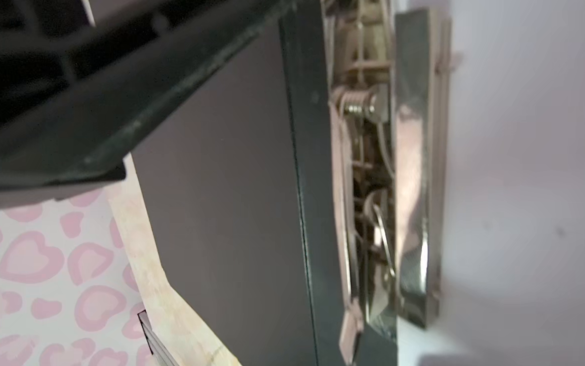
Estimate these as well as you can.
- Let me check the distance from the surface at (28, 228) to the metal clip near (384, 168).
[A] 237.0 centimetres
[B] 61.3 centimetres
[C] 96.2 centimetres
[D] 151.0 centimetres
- [B] 61.3 centimetres
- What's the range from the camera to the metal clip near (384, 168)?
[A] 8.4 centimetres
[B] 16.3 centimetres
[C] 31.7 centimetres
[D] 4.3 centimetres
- [A] 8.4 centimetres
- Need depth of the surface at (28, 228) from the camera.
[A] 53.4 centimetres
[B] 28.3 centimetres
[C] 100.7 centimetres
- [A] 53.4 centimetres
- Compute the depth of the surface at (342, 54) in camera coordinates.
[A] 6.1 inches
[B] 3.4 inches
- [B] 3.4 inches
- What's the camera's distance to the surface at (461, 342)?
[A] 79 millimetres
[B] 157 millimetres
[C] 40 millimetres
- [A] 79 millimetres
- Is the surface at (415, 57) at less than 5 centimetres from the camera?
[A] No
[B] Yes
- [A] No
